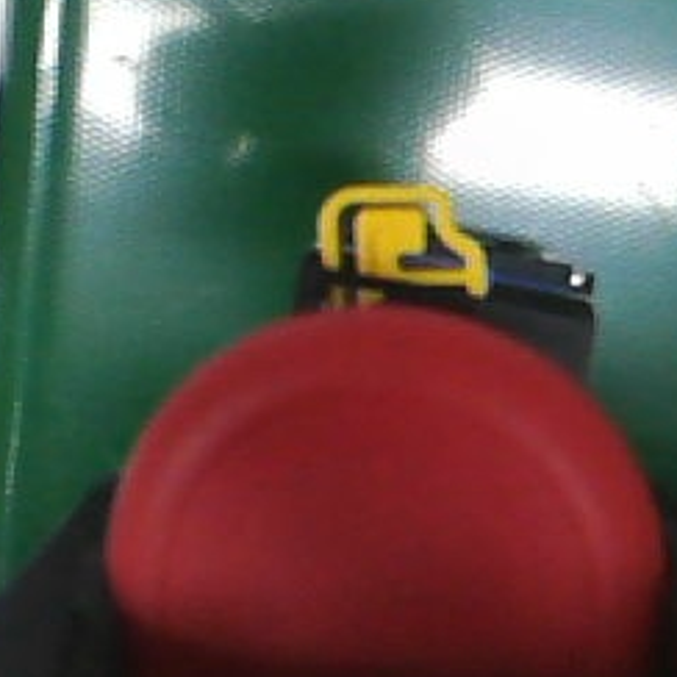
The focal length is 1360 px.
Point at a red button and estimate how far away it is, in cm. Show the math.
Pixel: (389, 561)
Edge pixels: (131, 648), (656, 516)
Size in pixels = sqrt((656 - 131)^2 + (648 - 516)^2) = 541 px
True size: about 3.9 cm
Distance = focal length * true size / size in pixels = 1360 * 3.9 / 541 = 9.8 cm
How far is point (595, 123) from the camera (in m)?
0.164
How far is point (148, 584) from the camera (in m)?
0.097
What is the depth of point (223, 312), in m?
0.166
